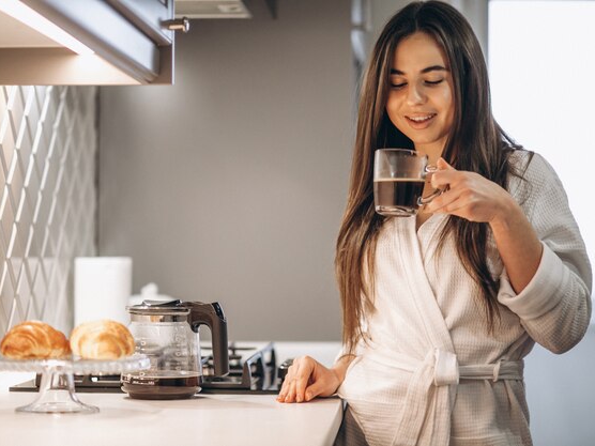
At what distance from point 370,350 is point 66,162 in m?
1.23

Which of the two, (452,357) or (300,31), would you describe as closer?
(452,357)

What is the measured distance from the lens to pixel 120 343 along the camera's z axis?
133cm

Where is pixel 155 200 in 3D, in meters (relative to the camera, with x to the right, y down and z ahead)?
(-0.45, -0.07, 2.71)

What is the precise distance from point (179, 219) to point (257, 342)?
0.46 metres

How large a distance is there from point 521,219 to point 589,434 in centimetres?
248

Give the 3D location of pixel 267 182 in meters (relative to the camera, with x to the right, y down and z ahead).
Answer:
(-0.09, -0.13, 2.69)

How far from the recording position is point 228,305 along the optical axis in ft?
8.84

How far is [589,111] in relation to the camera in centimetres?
355

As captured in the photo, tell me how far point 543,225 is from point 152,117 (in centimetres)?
157

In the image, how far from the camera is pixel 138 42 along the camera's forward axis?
1402 mm

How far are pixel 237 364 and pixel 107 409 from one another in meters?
0.54

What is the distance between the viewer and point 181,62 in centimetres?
271

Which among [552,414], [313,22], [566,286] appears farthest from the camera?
[552,414]

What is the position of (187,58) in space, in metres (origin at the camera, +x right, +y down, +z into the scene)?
(-0.34, -0.52, 2.71)

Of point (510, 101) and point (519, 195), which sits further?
point (510, 101)

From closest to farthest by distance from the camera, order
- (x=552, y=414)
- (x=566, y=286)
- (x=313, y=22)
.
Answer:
(x=566, y=286), (x=313, y=22), (x=552, y=414)

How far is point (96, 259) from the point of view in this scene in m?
2.42

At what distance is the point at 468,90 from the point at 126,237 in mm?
1463

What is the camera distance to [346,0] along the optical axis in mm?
2648

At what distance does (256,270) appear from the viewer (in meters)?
2.69

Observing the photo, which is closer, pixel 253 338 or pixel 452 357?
pixel 452 357

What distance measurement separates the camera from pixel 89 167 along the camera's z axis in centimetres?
262
